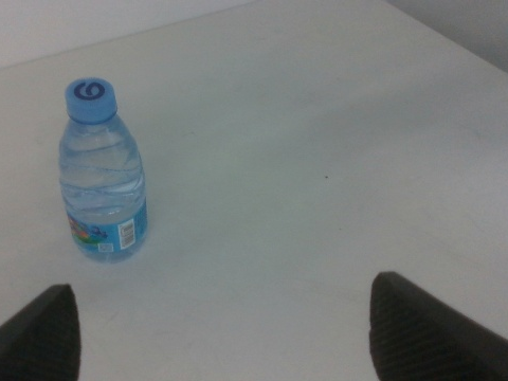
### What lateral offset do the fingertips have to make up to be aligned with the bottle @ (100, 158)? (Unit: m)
left by 0.08 m

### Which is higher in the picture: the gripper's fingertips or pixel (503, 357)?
the gripper's fingertips

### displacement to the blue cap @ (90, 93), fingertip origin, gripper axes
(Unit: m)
left by 0.08 m, up by 0.02 m, forward by 0.22 m

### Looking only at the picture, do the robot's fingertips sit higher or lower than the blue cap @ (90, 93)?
lower

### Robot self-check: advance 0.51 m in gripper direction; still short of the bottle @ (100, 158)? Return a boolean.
false

